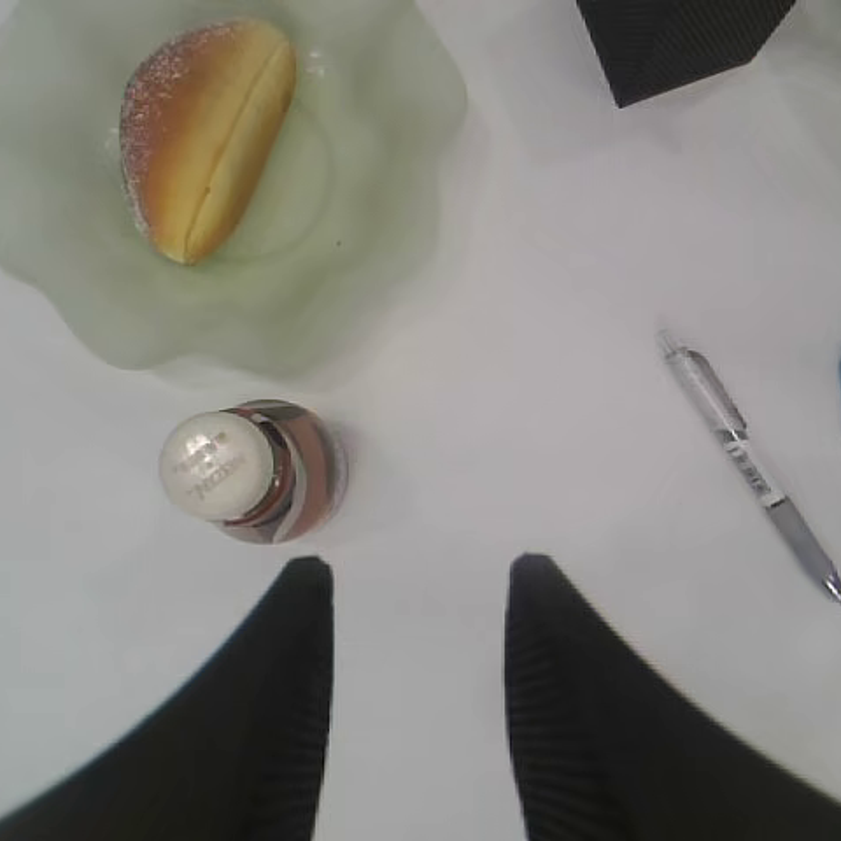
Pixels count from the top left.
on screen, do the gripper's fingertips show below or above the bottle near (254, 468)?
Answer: Below
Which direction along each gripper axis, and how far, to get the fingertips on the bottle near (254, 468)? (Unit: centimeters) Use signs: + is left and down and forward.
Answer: 4.6, 3.9, 12.7
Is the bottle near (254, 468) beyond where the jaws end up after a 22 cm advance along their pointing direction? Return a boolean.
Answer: False
